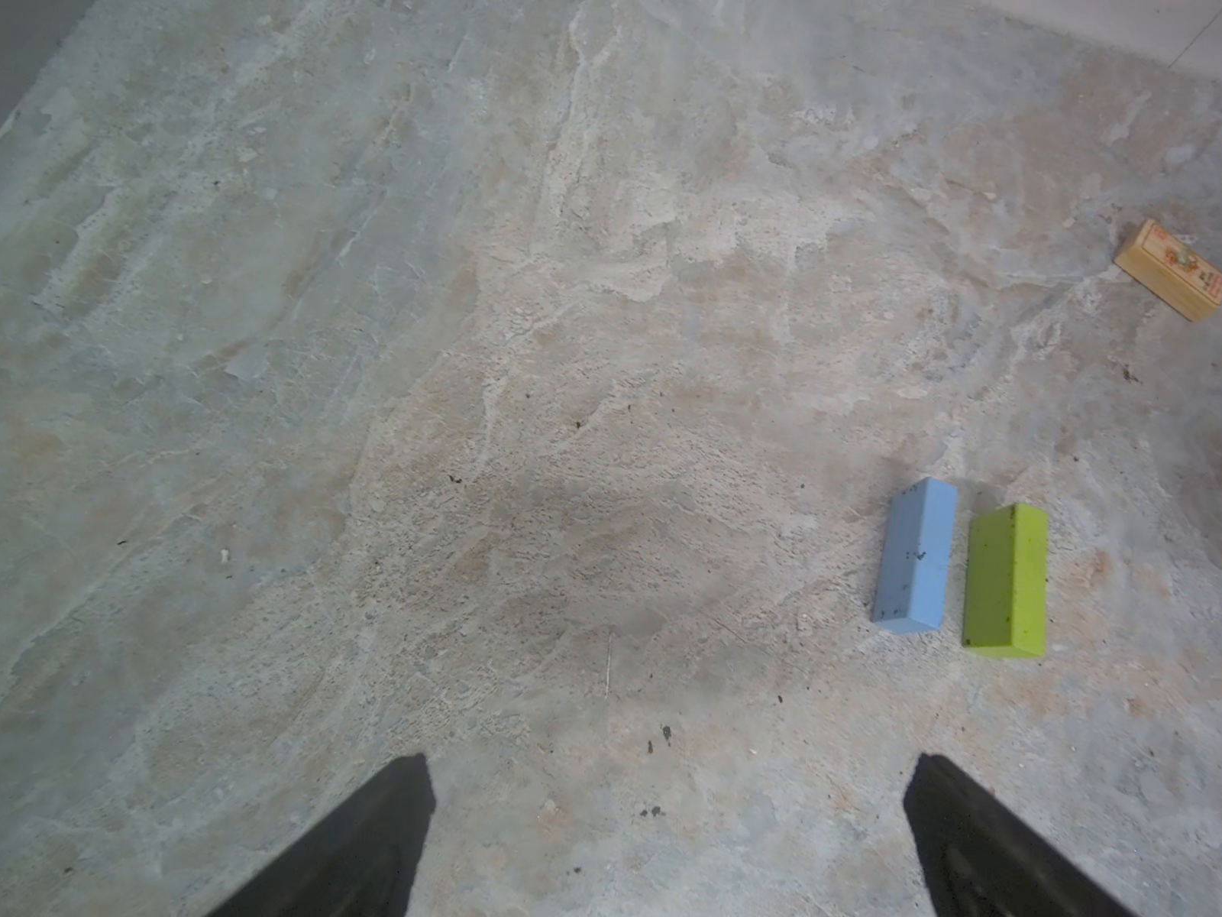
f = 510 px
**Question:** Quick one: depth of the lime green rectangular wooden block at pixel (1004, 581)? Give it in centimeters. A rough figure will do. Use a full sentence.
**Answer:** The lime green rectangular wooden block at pixel (1004, 581) has a depth from the camera of 22 cm.

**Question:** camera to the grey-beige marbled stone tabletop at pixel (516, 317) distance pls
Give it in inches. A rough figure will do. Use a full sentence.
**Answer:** The grey-beige marbled stone tabletop at pixel (516, 317) has a depth from the camera of 10 in.

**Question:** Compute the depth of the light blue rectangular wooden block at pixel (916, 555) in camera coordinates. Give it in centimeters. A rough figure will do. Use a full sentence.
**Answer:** In this image, the depth of the light blue rectangular wooden block at pixel (916, 555) is roughly 22 cm.

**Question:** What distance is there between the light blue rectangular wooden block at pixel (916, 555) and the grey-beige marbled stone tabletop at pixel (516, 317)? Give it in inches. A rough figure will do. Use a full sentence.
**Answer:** The estimated distance from the grey-beige marbled stone tabletop at pixel (516, 317) to the light blue rectangular wooden block at pixel (916, 555) is 8 in.

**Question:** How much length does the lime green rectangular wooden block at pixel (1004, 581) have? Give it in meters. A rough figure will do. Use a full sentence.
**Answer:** A ruler laid along the lime green rectangular wooden block at pixel (1004, 581) would read about 0.06 m.

